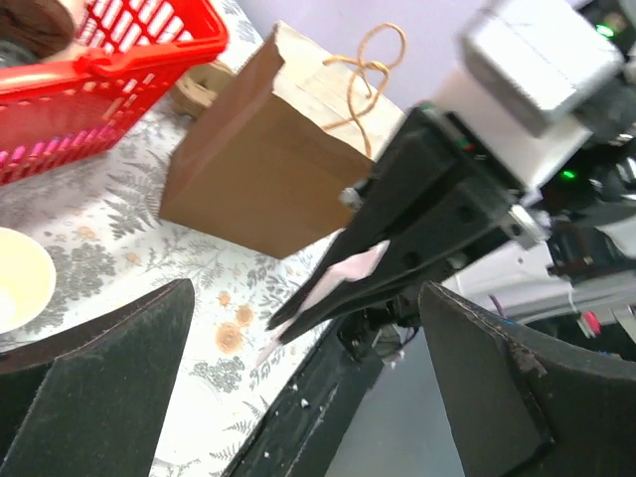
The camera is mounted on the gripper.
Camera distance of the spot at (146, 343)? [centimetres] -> 10.8 cm.
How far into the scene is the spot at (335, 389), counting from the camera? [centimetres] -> 61.9 cm.
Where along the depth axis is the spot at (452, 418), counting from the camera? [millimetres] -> 117 mm.
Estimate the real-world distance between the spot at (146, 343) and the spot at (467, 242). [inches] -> 5.0 in.
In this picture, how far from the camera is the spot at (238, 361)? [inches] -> 20.7 in.
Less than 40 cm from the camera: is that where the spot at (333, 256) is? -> Yes.
